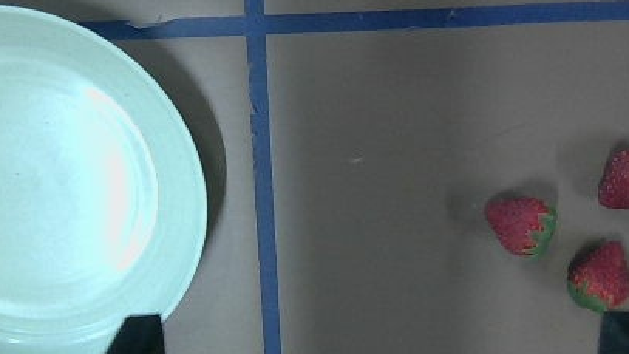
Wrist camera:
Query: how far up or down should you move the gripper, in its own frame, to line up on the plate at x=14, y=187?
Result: down by 2.4cm
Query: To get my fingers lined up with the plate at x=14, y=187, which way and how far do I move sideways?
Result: left by 18.2cm
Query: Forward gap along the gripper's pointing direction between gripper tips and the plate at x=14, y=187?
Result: 22.0cm
